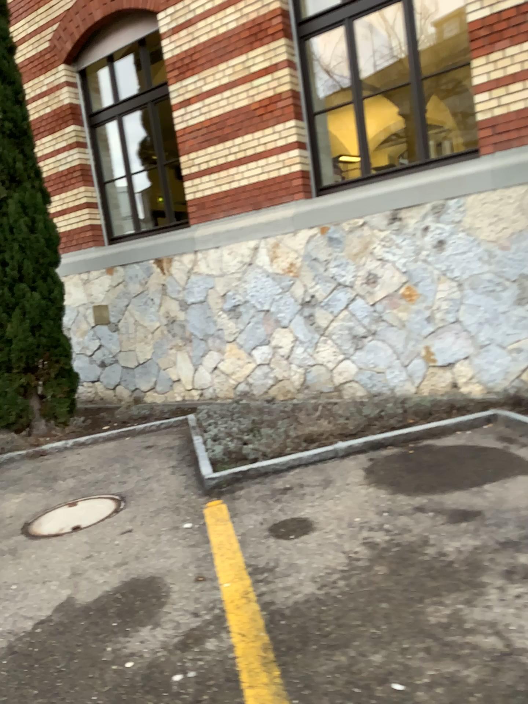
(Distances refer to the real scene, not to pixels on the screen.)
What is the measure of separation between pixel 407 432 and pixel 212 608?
2386mm

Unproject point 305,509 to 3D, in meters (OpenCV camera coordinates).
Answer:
(0.25, 0.98, 3.44)

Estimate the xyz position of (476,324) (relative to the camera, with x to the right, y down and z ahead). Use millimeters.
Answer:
(1836, -170, 4992)

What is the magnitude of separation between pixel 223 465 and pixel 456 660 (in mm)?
2621

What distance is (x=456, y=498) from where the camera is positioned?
10.5 feet

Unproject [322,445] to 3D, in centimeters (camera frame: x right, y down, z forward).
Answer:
(46, 79, 452)

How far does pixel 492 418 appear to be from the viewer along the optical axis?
14.8 ft

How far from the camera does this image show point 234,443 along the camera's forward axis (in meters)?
4.53

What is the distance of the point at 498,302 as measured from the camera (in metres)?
4.80

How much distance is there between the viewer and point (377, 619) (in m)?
2.27

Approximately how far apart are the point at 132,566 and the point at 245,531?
2.10 feet

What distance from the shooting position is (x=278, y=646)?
7.25ft

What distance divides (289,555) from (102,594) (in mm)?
935

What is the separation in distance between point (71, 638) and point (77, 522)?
4.66ft

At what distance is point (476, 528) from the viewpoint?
9.28ft

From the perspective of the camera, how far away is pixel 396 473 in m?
3.75

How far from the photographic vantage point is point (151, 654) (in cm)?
229

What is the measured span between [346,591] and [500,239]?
3308 millimetres
